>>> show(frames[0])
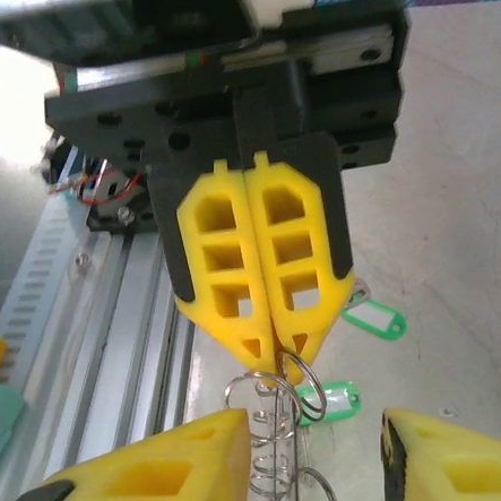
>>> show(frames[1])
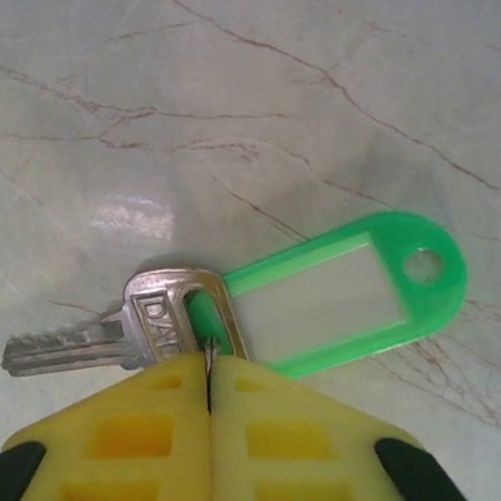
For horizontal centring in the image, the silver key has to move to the right.
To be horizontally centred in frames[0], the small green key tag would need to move left.
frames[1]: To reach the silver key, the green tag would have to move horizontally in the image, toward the left.
